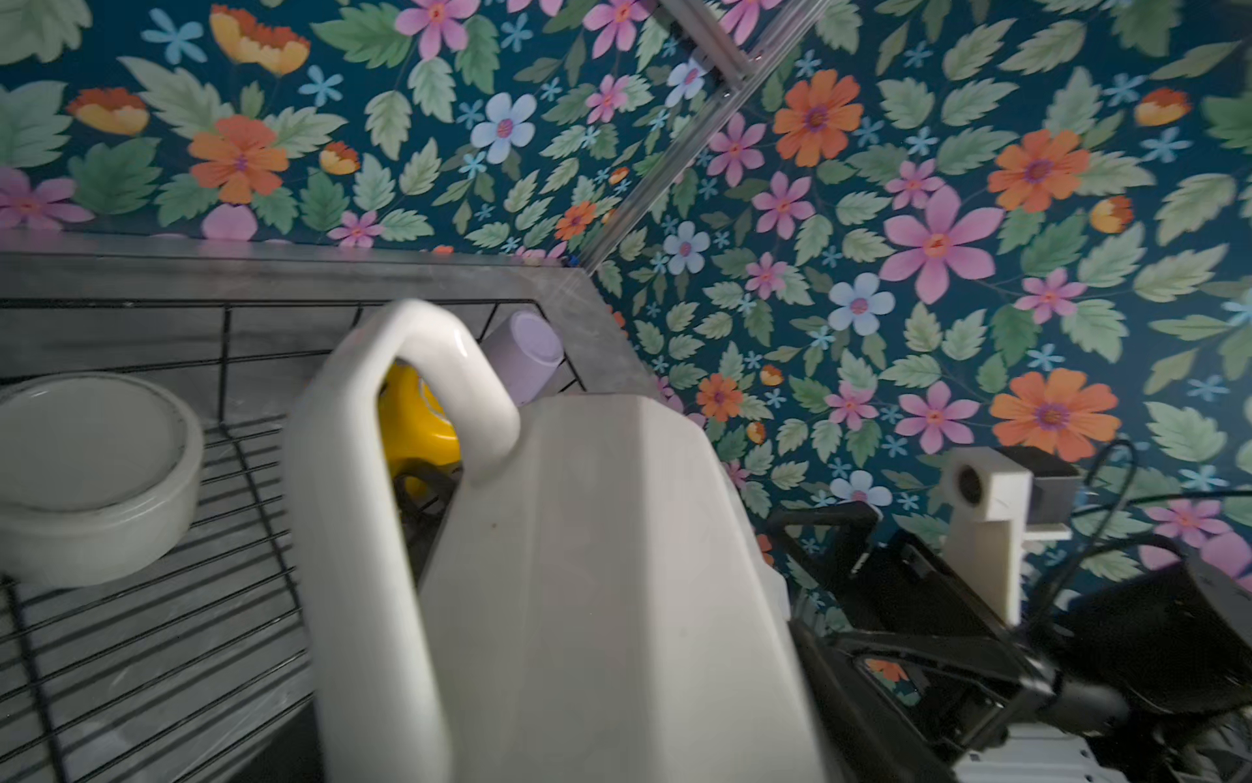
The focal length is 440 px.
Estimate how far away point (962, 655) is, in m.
0.208
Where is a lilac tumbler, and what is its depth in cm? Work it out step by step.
Position in the image: (523, 349)
Opposite edges: (499, 327), (547, 381)
Size in the image = √((547 - 499)² + (381 - 327)²) = 72 px
Actual size ≈ 6.2 cm
Distance = focal length × actual size / size in the image = 440 × 6.2 / 72 = 37.9 cm
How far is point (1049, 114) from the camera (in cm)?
52.5
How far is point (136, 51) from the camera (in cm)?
29.7
